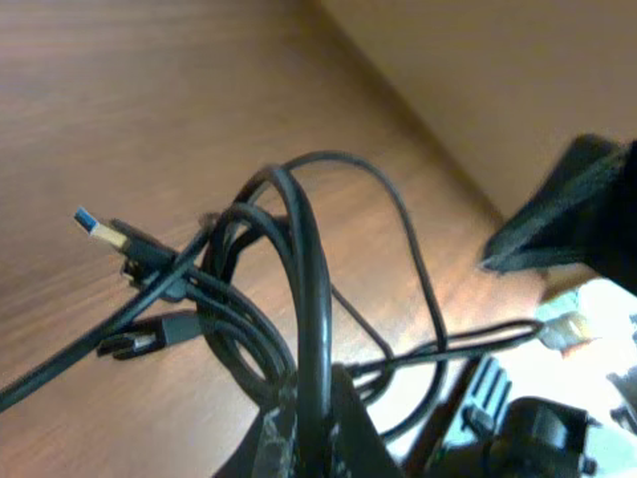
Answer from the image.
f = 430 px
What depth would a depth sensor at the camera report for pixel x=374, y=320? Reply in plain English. The estimated depth of pixel x=374, y=320 from the camera is 532 mm.
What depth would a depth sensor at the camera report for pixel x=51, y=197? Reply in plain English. The estimated depth of pixel x=51, y=197 from the camera is 391 mm.
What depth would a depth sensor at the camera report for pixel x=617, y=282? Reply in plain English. The estimated depth of pixel x=617, y=282 from the camera is 206 mm.
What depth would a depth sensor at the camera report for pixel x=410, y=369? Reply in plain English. The estimated depth of pixel x=410, y=369 from the camera is 522 mm.
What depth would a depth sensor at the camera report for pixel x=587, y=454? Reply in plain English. The estimated depth of pixel x=587, y=454 from the camera is 330 mm.
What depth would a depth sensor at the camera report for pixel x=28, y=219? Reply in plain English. The estimated depth of pixel x=28, y=219 from the camera is 371 mm.
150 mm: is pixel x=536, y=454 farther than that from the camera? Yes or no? yes
